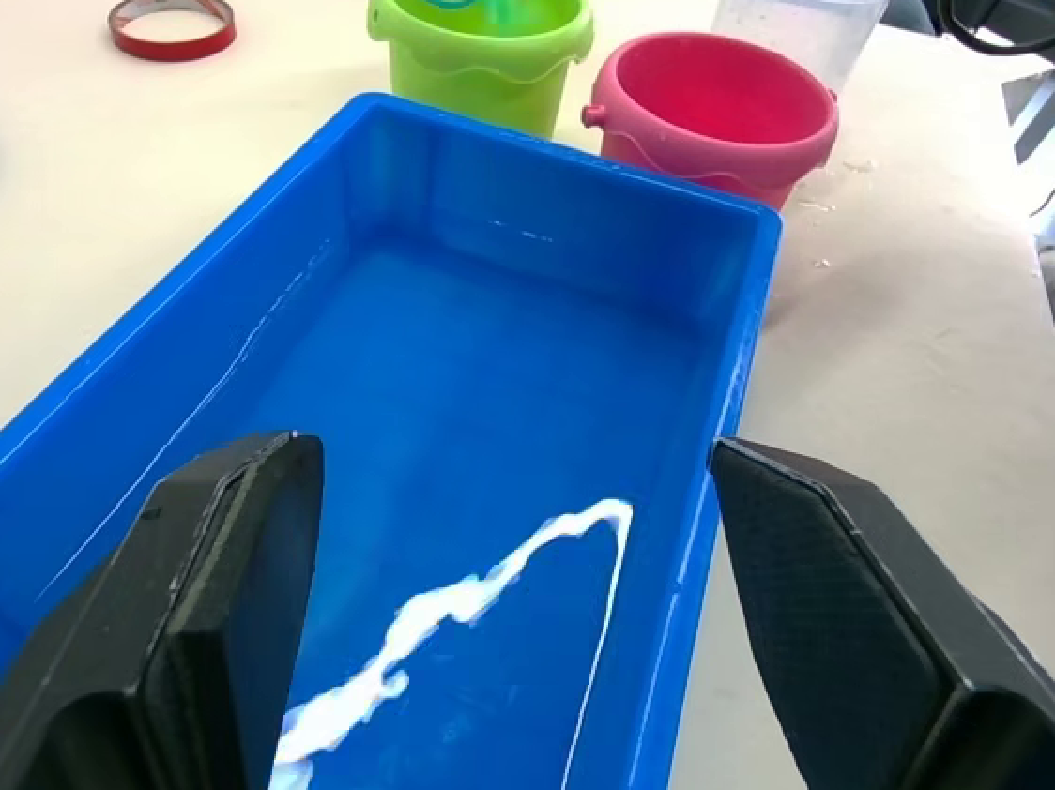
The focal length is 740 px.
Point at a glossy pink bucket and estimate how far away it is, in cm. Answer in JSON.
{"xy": [710, 109], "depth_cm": 39.4}
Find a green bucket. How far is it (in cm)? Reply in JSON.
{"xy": [489, 59], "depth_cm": 34.1}
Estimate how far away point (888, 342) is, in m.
0.362
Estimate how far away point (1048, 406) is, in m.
0.348
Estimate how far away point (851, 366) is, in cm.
34.2
